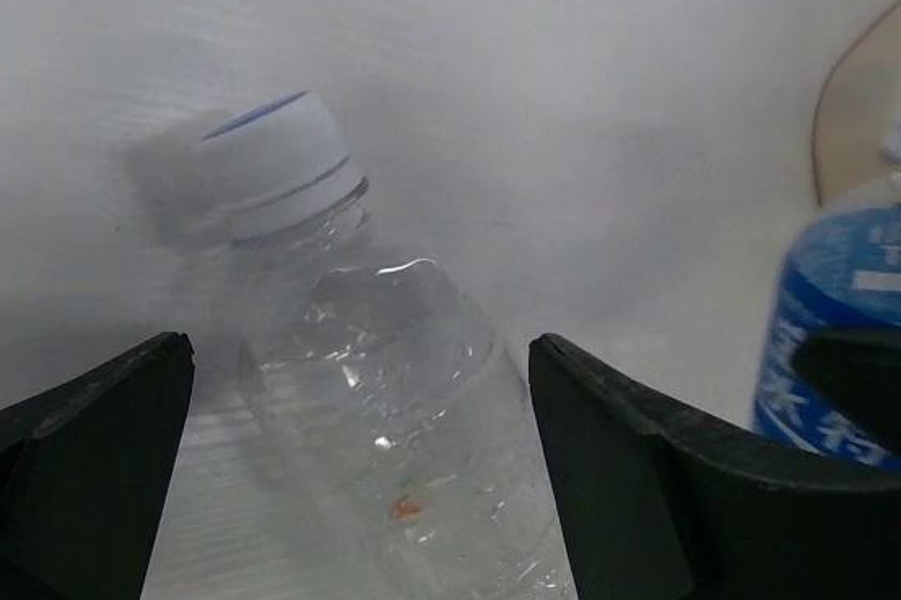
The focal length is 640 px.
- Does the ray from the fingers go within 3 cm of the bottle near (383,384)? Yes or no?
- No
